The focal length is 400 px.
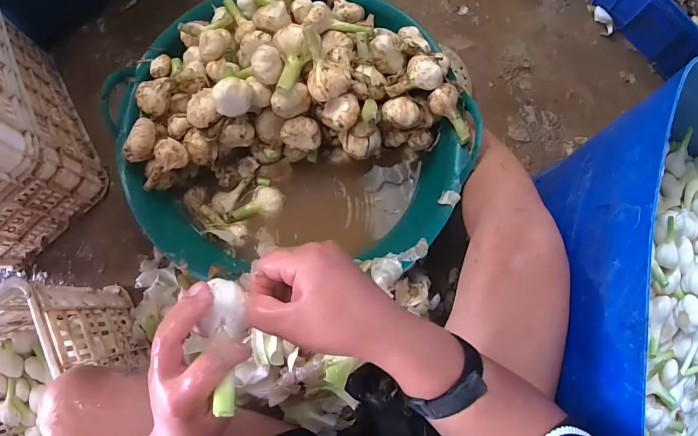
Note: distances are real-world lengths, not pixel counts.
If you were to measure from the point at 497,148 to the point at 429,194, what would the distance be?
0.134 m

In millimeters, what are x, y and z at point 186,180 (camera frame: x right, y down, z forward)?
(-267, -64, 616)

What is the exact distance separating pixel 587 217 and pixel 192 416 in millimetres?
437

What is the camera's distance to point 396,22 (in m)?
0.619

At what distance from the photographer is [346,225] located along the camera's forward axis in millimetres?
658

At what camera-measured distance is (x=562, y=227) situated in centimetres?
43.6

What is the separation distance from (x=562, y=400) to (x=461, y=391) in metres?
0.224

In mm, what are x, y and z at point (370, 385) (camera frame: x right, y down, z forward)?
(23, 136, 307)

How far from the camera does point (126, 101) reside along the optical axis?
586mm

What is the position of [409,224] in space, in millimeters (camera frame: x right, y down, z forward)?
(96, 10, 617)

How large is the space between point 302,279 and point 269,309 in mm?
30

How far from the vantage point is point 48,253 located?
68.3cm

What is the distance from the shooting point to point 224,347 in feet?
0.791

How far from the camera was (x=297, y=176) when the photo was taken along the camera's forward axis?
2.141 ft

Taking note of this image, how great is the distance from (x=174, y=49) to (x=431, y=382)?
63.9cm

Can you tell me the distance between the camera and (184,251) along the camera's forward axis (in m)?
0.522

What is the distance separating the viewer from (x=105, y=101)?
1.772ft
